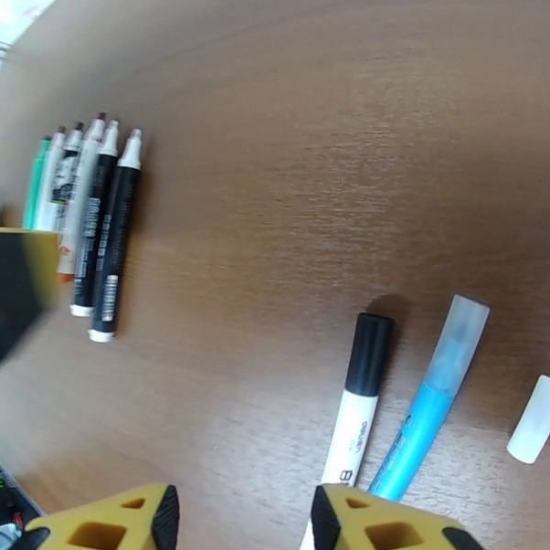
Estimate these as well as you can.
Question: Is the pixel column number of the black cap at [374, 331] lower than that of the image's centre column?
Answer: no

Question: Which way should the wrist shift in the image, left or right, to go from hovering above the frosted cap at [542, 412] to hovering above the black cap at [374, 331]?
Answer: left

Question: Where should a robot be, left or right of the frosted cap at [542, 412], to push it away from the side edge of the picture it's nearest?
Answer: right

